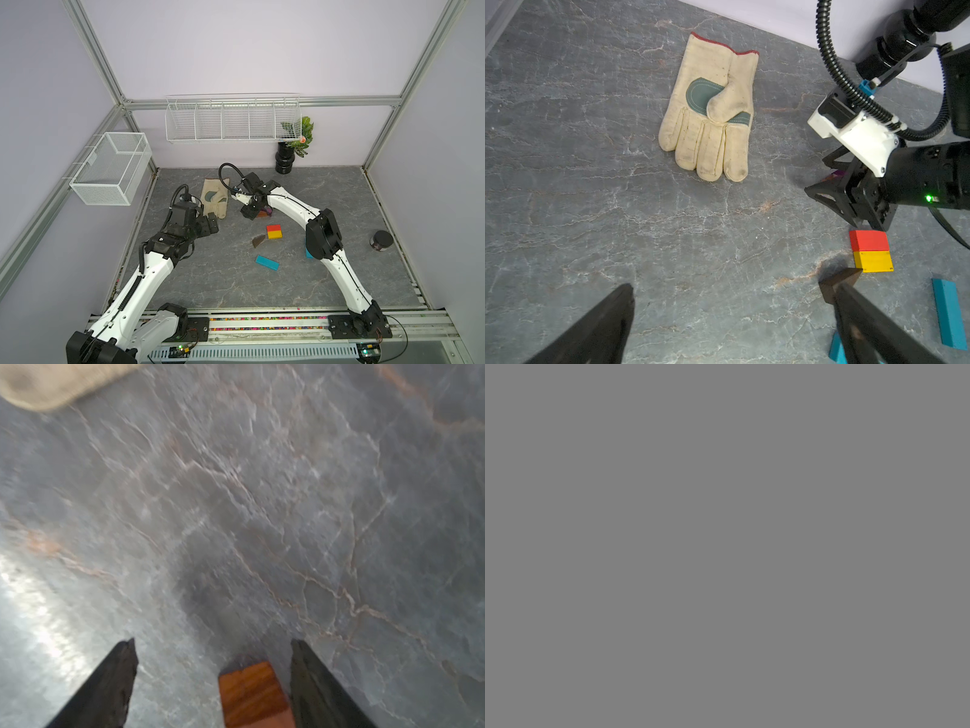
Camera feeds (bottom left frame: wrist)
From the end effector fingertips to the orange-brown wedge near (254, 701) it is 4 centimeters.
